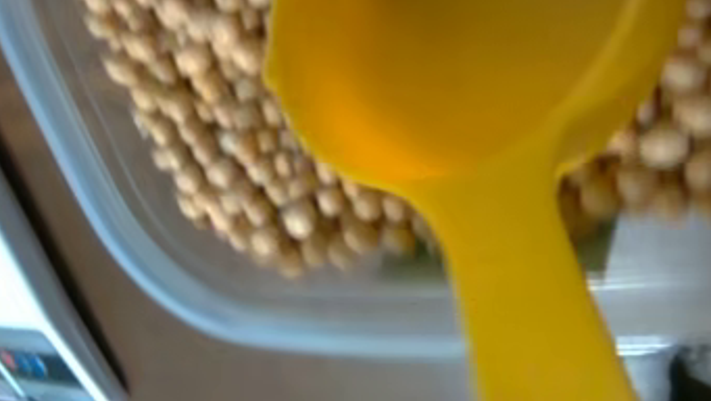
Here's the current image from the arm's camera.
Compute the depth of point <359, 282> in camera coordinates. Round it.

14 cm

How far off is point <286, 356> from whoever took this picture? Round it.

27 cm

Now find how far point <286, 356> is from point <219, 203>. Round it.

13 cm

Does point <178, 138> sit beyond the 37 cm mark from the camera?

no

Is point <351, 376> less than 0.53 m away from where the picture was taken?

yes

